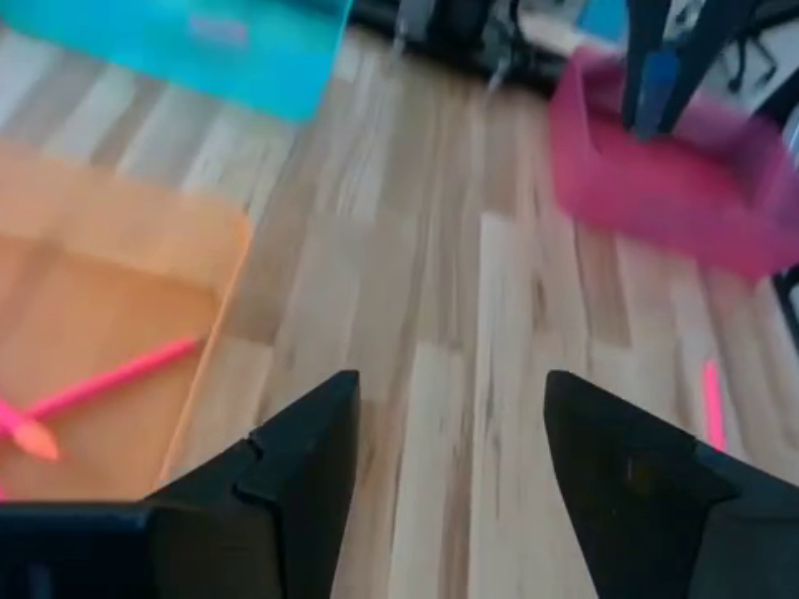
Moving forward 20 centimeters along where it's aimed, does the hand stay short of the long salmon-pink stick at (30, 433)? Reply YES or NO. NO.
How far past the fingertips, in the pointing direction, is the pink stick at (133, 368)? 16.4 centimeters.
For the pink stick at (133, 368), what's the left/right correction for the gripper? 16.2 centimeters left.
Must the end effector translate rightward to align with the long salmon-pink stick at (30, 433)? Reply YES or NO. NO.
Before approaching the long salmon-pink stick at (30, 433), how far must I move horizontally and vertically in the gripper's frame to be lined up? 19.1 centimeters left and 8.8 centimeters down.
